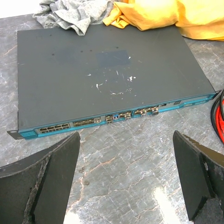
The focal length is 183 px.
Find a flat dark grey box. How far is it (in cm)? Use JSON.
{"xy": [107, 70], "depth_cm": 43.5}
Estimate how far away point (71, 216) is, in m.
0.321
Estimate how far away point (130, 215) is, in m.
0.332
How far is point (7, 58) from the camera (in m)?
0.470
